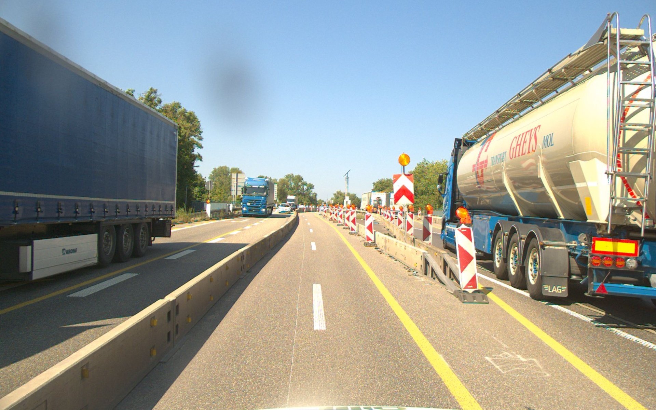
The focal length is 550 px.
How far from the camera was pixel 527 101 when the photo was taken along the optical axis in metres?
11.9

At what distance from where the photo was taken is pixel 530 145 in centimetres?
1006

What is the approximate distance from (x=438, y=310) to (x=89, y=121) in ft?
25.4

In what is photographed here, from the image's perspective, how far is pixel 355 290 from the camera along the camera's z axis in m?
10.0

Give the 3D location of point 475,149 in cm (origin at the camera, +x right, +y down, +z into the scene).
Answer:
(424, -148, 1649)

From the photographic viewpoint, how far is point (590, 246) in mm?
7482

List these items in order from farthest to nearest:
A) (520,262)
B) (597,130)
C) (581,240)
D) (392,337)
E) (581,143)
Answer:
(520,262), (581,240), (581,143), (597,130), (392,337)

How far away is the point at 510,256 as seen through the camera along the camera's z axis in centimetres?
1125

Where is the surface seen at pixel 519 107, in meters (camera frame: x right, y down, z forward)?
(4.17, -2.00, 12.35)

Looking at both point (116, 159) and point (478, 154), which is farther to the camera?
point (478, 154)

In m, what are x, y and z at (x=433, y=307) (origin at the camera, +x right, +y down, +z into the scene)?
(1.53, 1.54, 8.40)

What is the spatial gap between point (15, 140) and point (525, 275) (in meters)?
8.69

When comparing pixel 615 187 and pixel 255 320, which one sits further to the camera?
pixel 255 320

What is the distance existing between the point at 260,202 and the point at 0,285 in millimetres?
49368

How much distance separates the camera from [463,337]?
6549 mm

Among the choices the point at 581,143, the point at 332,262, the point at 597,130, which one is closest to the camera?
the point at 597,130

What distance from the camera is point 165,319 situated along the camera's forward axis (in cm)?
533

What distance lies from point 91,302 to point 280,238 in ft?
46.1

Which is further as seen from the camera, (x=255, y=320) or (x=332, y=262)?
(x=332, y=262)

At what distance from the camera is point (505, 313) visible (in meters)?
8.16

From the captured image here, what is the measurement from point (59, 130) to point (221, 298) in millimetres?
4220

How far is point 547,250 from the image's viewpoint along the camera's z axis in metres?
8.81

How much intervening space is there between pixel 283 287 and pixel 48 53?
5636mm
